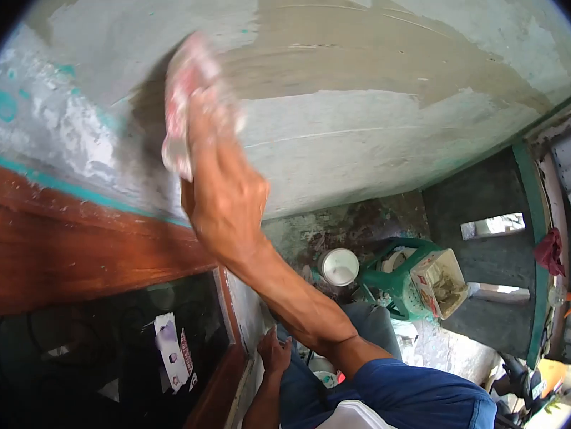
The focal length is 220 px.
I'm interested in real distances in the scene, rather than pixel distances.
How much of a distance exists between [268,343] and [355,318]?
1.174 ft

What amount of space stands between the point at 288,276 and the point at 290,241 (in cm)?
98.0

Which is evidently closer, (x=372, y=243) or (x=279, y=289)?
(x=279, y=289)

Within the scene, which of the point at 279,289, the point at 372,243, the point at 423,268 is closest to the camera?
the point at 279,289

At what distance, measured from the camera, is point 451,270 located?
2.196 ft

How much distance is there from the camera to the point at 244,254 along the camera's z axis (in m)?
0.23

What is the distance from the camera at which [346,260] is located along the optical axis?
3.362 ft

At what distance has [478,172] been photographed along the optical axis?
0.84 metres

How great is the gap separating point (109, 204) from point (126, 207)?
0.03 meters

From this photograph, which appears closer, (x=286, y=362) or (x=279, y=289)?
(x=279, y=289)

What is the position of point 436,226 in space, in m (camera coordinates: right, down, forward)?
(0.985, 0.075, 1.196)

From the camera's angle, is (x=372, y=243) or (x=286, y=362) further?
(x=372, y=243)

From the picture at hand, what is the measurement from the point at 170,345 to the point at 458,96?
2.213 ft

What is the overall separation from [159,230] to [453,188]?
141.0 centimetres

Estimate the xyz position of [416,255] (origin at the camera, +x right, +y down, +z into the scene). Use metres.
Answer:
(0.585, 0.180, 0.846)

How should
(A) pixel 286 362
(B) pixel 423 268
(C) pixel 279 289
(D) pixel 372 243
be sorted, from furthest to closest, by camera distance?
(D) pixel 372 243 > (B) pixel 423 268 > (A) pixel 286 362 > (C) pixel 279 289

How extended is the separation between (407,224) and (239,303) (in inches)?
44.32

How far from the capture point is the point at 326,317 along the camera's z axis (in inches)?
11.39

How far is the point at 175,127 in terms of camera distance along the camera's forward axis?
0.15 metres

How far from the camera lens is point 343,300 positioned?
3.851 feet

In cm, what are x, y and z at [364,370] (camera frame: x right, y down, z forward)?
(10.1, 20.4, 22.1)

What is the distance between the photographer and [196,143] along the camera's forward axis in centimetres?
16.0

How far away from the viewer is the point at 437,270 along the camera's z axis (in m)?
0.75
